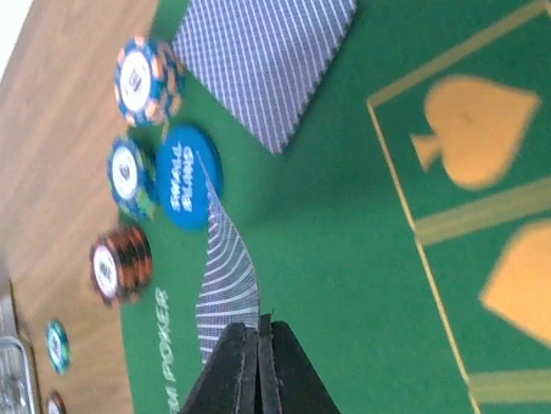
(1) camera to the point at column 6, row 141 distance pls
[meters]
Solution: about 0.427 meters
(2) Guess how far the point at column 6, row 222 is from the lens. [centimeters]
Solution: about 44.5 centimeters
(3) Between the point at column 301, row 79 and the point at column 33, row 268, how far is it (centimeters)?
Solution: about 33.4 centimeters
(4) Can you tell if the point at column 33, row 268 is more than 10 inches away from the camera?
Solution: yes
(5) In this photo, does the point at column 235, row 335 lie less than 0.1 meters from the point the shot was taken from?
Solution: yes
